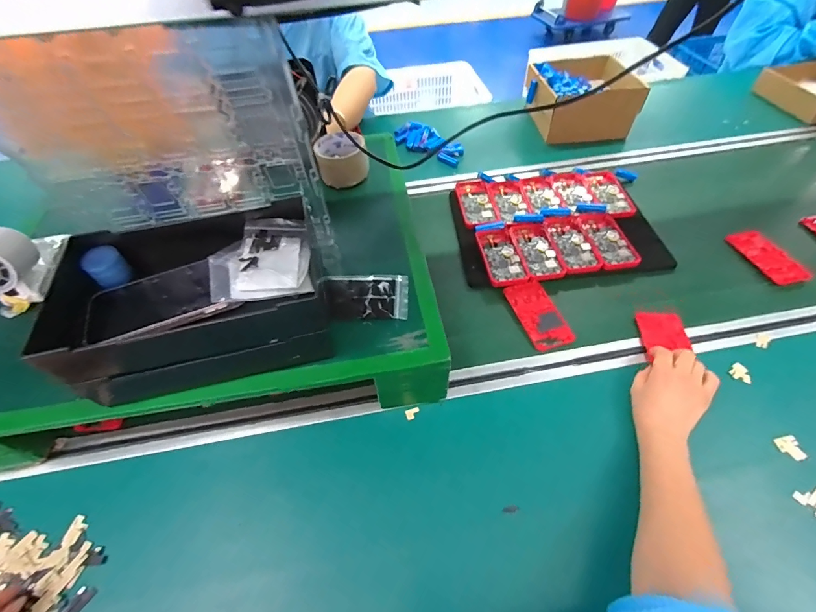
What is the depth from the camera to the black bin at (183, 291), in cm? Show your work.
Opposite edges: (21, 352), (325, 298)
True size parallel to the image plane ≈ 36.0 cm
Size in the image = √((325 - 21)² + (352 - 298)²) = 309 px
Focal length ≈ 390 px
Distance = focal length · true size / size in the image = 390 · 36.0 / 309 = 45.4 cm
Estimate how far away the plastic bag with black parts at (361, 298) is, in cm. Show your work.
Opposite edges: (326, 298), (408, 298)
True size parallel to the image plane ≈ 10.5 cm
Size in the image = 408 - 326 = 82 px
Distance = focal length · true size / size in the image = 390 · 10.5 / 82 = 49.9 cm
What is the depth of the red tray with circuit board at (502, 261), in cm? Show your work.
Opposite edges: (493, 229), (511, 285)
True size parallel to the image plane ≈ 10.1 cm
Size in the image = √((511 - 493)² + (285 - 229)²) = 59 px
Distance = focal length · true size / size in the image = 390 · 10.1 / 59 = 66.8 cm
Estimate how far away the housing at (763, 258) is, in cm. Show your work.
Opposite edges: (735, 233), (799, 283)
True size parallel to the image plane ≈ 13.8 cm
Size in the image = √((799 - 735)² + (283 - 233)²) = 81 px
Distance = focal length · true size / size in the image = 390 · 13.8 / 81 = 66.4 cm
